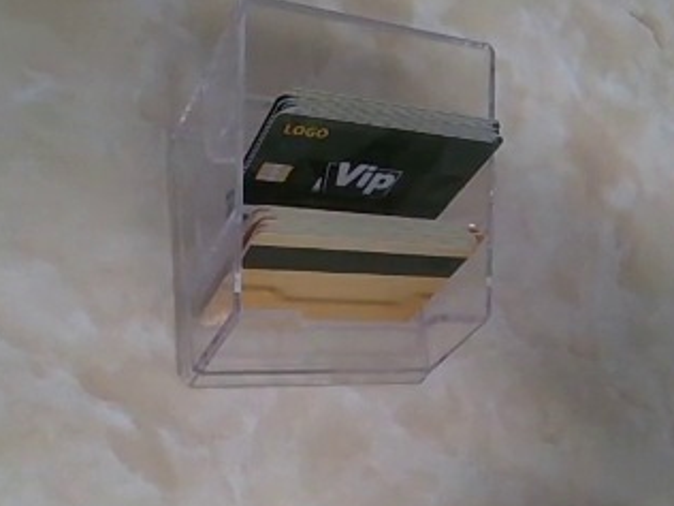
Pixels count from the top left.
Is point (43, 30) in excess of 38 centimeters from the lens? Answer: Nope
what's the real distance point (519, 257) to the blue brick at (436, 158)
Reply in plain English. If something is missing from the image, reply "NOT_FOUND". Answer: NOT_FOUND
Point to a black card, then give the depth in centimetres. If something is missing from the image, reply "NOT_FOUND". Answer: (370, 165), 29.3 centimeters
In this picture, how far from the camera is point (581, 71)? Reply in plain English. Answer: Seen from the camera, point (581, 71) lies at a depth of 44.0 centimeters.
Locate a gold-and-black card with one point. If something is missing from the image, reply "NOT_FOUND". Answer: (359, 270)
